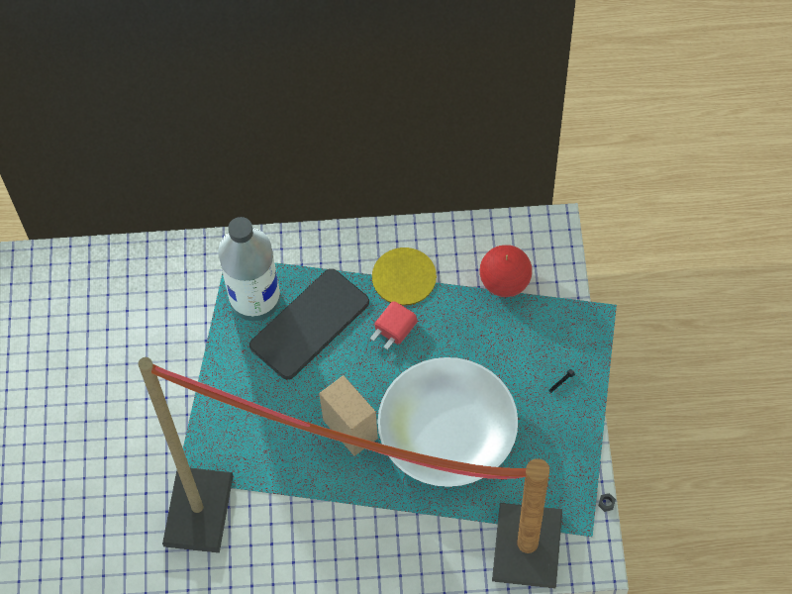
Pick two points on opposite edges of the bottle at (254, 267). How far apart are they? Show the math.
Actual span ~ 6.7 cm
Edges: (222, 274), (274, 263)
Apparent span = sqrt((274 - 222)**2 + (274 - 263)**2) = 53 px
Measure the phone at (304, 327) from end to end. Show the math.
Actual span ~ 16.0 cm
Edges: (267, 363), (351, 283)
Apparent span = sqrt((351 - 267)**2 + (363 - 283)**2) = 116 px
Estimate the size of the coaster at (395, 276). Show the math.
Actual span ~ 8.5 cm
Edges: (372, 276), (436, 276)
Apparent span = 436 - 372 = 64 px
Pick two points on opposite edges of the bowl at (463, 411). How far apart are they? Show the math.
Actual span ~ 17.2 cm
Edges: (385, 394), (517, 423)
Apparent span = sqrt((517 - 385)**2 + (423 - 394)**2) = 135 px
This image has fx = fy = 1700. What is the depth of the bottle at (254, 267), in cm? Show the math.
Distance from the camera = focal length * actual span / apparent span = 1700 * 6.7 / 53 = 214.9 cm
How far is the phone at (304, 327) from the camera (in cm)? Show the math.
Distance from the camera = focal length * actual span / apparent span = 1700 * 16.0 / 116 = 234.5 cm
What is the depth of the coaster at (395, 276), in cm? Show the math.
Distance from the camera = focal length * actual span / apparent span = 1700 * 8.5 / 64 = 225.8 cm
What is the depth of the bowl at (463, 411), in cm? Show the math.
Distance from the camera = focal length * actual span / apparent span = 1700 * 17.2 / 135 = 216.6 cm
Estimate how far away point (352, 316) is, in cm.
225.4
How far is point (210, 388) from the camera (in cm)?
178.6
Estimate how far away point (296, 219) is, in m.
2.762
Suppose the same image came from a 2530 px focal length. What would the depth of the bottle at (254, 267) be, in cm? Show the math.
Distance from the camera = focal length * actual span / apparent span = 2530 * 6.7 / 53 = 319.8 cm
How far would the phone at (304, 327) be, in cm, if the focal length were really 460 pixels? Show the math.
Distance from the camera = focal length * actual span / apparent span = 460 * 16.0 / 116 = 63.4 cm
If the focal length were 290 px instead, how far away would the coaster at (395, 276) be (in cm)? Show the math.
Distance from the camera = focal length * actual span / apparent span = 290 * 8.5 / 64 = 38.5 cm
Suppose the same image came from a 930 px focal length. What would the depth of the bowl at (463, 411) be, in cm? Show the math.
Distance from the camera = focal length * actual span / apparent span = 930 * 17.2 / 135 = 118.5 cm
